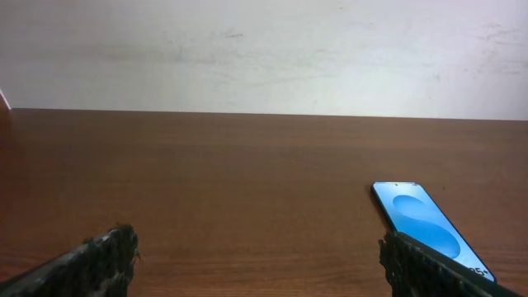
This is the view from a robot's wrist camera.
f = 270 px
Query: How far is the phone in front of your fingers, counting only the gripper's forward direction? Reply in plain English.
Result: Along where the gripper points, the separation between its tips and the phone is 19.4 centimeters.
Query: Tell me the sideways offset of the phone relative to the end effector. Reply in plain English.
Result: With respect to the gripper tips, the lateral displacement of the phone is 19.4 centimeters right.
